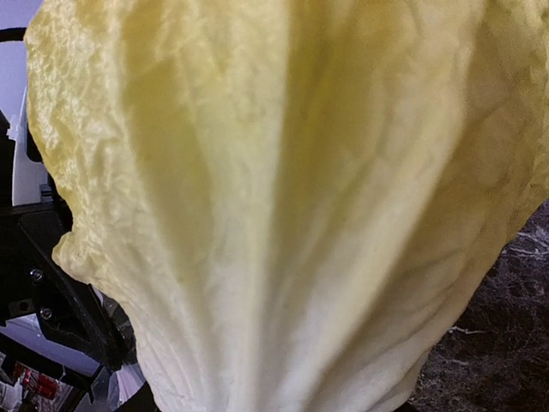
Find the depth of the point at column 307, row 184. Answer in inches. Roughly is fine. Somewhere near 2 in.
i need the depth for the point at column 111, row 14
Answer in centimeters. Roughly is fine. About 4 cm from the camera.
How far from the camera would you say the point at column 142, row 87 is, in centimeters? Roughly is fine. 4 cm.
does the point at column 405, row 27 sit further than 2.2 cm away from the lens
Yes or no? Yes.
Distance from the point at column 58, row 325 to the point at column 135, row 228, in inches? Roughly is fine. Around 4 in, point to point.
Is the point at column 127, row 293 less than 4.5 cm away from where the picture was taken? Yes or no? No.
